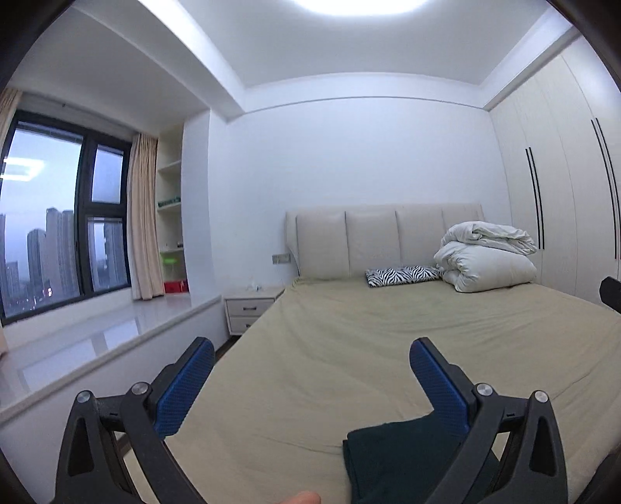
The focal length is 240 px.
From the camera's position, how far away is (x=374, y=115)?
7.311 ft

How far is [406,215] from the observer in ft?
6.32

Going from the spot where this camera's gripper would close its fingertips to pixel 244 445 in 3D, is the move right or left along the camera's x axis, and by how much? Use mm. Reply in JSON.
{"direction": "left", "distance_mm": 116}

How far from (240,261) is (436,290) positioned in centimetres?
210.7

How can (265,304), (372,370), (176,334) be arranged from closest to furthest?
(372,370) → (176,334) → (265,304)

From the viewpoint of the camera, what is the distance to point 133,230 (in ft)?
7.43

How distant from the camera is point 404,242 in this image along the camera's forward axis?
1.93m

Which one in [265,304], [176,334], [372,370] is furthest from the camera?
[265,304]

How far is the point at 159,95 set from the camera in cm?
180.0

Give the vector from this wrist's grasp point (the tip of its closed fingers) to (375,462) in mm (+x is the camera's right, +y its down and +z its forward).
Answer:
(97, 260, 127)

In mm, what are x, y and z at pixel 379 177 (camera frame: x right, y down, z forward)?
(704, -928, 2279)

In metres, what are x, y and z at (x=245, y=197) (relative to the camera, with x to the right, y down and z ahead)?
(-0.764, -0.813, 2.622)

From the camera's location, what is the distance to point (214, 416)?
0.39 metres

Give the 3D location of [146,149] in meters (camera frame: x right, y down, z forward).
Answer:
(-2.229, -1.601, 2.369)

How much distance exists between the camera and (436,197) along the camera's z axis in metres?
2.13

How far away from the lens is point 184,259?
2.74m

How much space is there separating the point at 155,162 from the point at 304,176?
2125 millimetres

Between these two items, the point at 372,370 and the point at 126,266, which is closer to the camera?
the point at 372,370

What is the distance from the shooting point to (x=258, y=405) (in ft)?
1.45

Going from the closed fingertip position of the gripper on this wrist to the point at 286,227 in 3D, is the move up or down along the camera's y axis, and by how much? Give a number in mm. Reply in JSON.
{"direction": "up", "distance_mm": 432}

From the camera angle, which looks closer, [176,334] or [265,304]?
[176,334]

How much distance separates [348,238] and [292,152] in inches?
49.00

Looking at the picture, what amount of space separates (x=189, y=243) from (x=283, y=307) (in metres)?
1.78

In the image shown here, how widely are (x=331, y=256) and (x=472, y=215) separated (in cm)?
147.9

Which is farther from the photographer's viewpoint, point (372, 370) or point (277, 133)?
point (277, 133)

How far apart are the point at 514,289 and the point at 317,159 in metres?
2.23

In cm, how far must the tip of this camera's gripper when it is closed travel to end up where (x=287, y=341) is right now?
71.7
